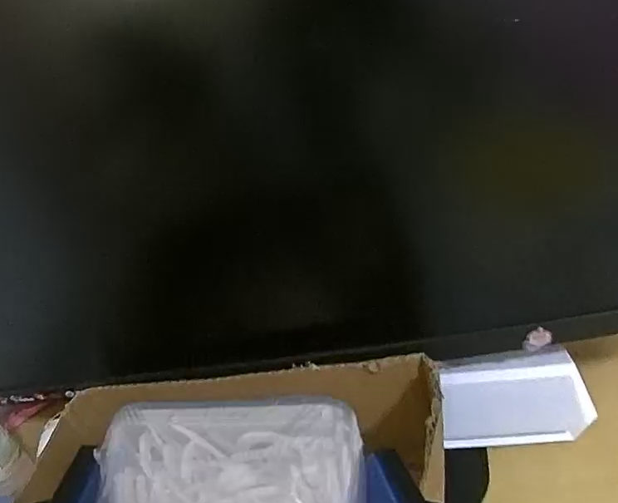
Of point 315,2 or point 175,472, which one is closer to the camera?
point 175,472

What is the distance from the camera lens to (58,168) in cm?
22.8

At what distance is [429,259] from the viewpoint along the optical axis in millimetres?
242

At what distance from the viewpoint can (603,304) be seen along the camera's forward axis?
0.798 ft

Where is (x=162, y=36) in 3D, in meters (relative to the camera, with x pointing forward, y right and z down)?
(0.188, -0.055, -0.088)

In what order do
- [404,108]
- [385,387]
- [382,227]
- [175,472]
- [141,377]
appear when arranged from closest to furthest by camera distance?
1. [175,472]
2. [404,108]
3. [382,227]
4. [385,387]
5. [141,377]

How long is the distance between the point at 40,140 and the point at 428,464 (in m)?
0.23

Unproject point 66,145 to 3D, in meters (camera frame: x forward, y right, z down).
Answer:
(0.221, -0.112, -0.053)

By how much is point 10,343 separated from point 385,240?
0.873 ft

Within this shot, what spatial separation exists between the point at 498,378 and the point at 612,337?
0.16 meters

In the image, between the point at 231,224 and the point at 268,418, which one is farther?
the point at 231,224

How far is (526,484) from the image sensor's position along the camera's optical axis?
0.924ft

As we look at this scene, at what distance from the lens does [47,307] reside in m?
0.29

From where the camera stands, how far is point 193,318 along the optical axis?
28.0 cm

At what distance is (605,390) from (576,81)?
0.24 meters

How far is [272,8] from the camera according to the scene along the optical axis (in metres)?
0.18

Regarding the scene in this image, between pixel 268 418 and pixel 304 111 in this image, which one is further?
pixel 304 111

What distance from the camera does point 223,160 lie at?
0.728 feet

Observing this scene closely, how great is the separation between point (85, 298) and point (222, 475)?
22.7 cm

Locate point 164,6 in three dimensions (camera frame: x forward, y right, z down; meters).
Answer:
(0.180, -0.052, -0.098)

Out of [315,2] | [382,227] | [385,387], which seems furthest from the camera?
[385,387]

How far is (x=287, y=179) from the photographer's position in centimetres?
22.5

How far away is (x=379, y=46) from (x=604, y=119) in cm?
10.0
